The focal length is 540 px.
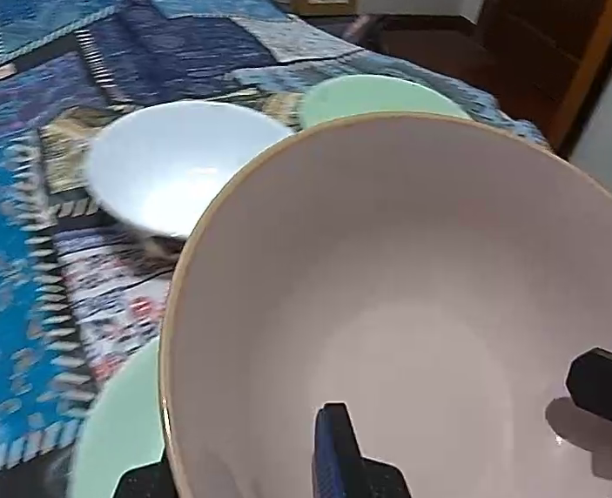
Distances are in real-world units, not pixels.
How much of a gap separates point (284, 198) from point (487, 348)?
8.3 centimetres

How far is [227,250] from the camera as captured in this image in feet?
0.378

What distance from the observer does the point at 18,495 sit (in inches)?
8.24

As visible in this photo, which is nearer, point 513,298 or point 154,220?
point 513,298

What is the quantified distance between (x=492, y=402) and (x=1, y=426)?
23.0 cm

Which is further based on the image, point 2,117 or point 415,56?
point 415,56

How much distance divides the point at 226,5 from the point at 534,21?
1758mm

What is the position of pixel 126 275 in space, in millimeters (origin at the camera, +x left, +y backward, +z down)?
(108, -310, 15)

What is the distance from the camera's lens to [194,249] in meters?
0.105

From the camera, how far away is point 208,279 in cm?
10.9

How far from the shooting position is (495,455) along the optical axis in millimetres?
144

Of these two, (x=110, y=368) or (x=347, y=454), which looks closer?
(x=347, y=454)

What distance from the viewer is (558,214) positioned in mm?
158

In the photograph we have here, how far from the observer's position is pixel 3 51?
2.026ft

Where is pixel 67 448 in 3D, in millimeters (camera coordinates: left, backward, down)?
(115, -228, 96)

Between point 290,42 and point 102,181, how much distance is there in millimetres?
428

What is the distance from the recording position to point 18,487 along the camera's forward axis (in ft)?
0.694

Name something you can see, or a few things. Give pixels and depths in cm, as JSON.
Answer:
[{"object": "big pink bowl", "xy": [438, 353], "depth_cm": 15.8}, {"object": "white bowl", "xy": [177, 165], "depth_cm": 37.1}, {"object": "green plate", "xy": [124, 422], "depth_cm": 22.2}]
